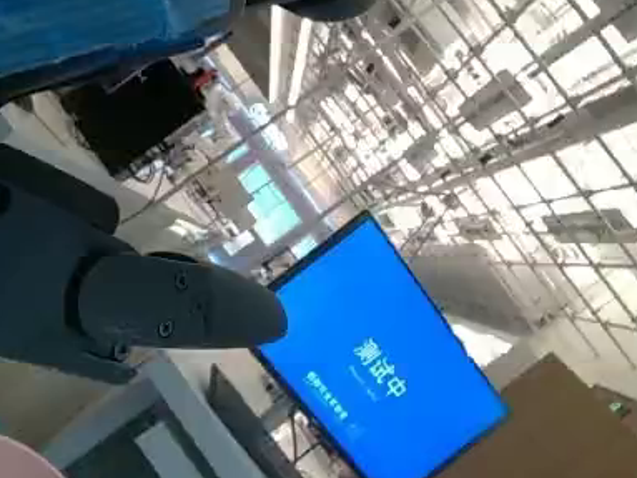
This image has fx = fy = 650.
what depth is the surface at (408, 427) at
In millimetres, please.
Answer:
1199 mm from the camera.
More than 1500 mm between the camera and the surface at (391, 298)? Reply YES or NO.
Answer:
NO.
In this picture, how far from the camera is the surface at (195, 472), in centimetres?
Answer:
Roughly 102.5 cm.
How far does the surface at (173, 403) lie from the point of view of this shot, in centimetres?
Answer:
The surface at (173, 403) sits about 102.2 cm away.
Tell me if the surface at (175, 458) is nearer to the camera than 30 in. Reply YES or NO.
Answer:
NO.
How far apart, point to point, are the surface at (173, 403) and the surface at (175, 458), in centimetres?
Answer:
Best guess: 8.6 cm.
